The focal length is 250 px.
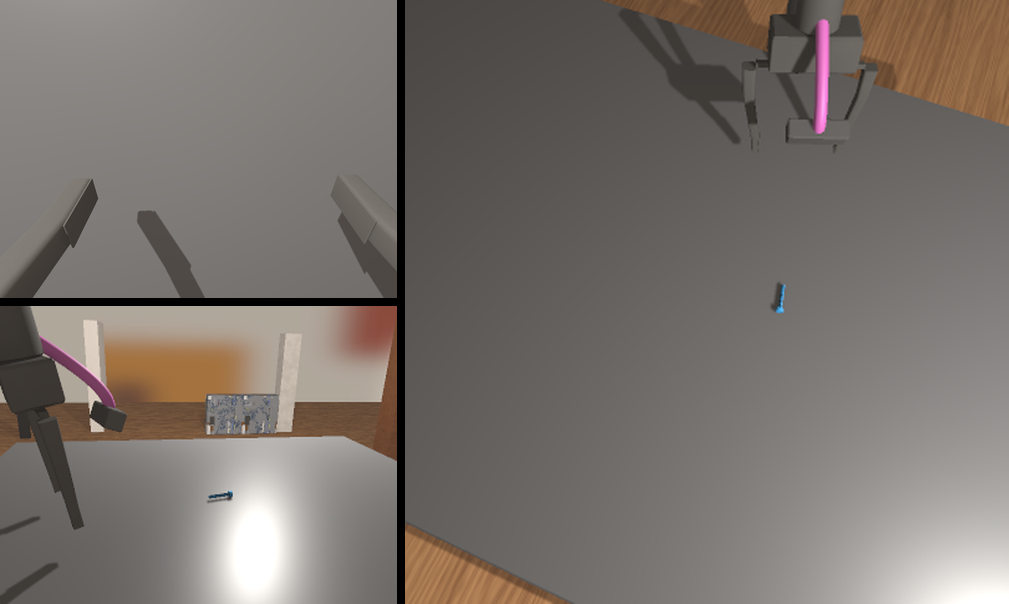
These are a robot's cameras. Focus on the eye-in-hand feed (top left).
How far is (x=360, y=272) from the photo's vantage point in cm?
15.3

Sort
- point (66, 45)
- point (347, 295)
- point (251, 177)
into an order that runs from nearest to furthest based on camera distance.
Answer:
point (66, 45) → point (251, 177) → point (347, 295)

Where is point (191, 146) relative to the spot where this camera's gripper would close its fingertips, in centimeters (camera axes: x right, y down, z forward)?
(-1.0, -1.7, 2.0)

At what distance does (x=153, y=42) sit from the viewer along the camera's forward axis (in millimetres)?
107

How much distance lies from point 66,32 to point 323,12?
109 mm

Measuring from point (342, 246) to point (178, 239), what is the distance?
9.7cm

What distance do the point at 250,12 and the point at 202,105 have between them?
4.4cm

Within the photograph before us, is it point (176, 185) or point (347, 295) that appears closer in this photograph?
point (176, 185)

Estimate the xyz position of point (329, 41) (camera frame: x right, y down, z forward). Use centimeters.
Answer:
(5.7, -4.6, 10.7)

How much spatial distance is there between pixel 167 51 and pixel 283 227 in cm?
11.3

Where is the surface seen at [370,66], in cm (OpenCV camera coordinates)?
(7.7, -3.7, 11.0)

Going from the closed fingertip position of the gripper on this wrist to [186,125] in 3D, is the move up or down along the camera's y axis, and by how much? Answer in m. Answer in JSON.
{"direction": "up", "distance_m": 0.028}

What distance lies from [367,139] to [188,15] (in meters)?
0.104

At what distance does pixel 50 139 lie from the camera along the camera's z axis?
0.122 metres

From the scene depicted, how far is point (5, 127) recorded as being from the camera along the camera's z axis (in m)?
0.120

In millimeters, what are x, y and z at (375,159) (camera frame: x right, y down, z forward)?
(91, 5, 126)

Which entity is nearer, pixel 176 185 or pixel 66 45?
pixel 66 45

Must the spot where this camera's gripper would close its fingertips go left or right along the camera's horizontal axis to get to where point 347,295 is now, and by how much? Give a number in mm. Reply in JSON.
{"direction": "right", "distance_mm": 90}

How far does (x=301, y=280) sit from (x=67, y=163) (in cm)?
15.5

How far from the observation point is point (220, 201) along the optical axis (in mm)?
135

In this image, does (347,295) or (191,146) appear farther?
(347,295)

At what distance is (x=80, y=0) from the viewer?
0.331ft

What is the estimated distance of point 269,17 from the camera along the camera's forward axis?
0.103 meters

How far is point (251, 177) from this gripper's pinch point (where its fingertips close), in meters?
0.034

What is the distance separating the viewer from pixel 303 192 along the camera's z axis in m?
0.133

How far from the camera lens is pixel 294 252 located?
0.147 metres

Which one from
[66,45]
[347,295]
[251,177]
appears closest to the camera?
[66,45]
